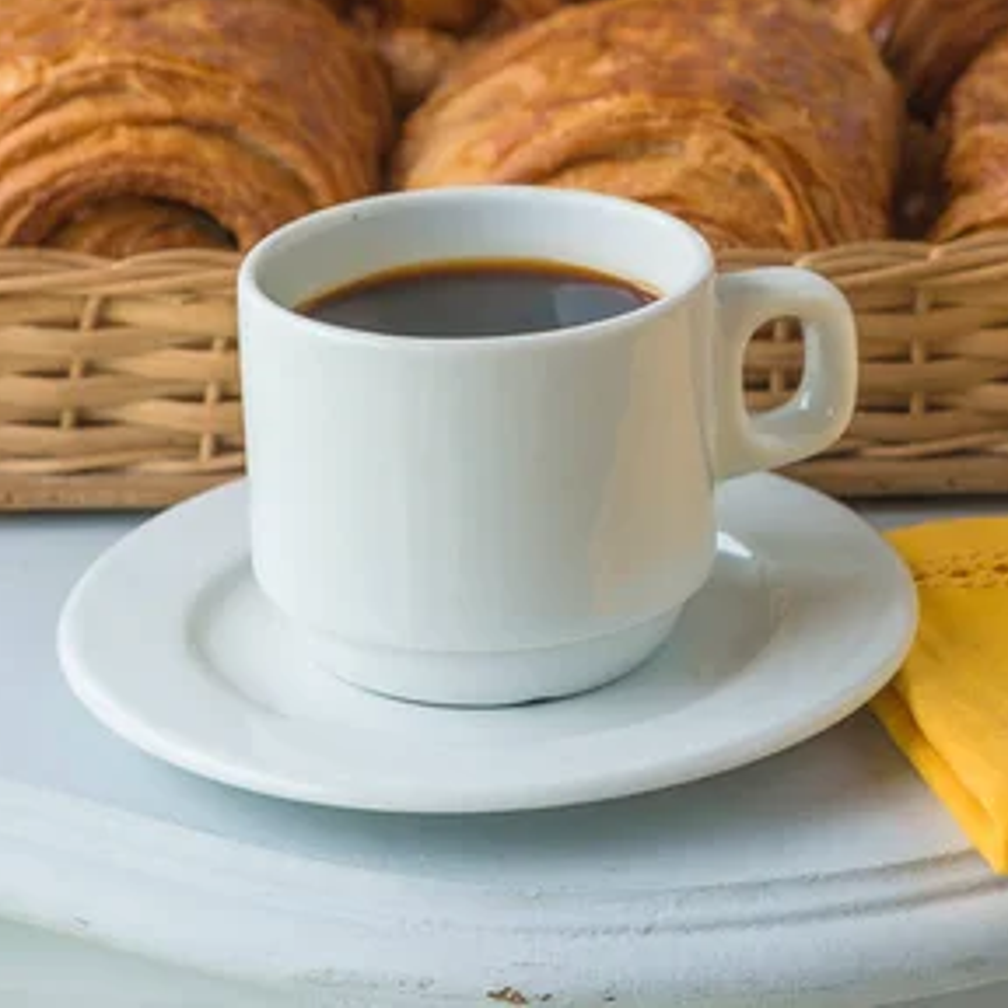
The physical length of the white saucer comes to roughly 12.7cm.
Based on the photo, the length of the black coffee is estimated at 5.6cm.
The span of the white coffee cup from edge to edge is 9.4cm.
Judging from the image, the cup handle is about 3.1cm long.
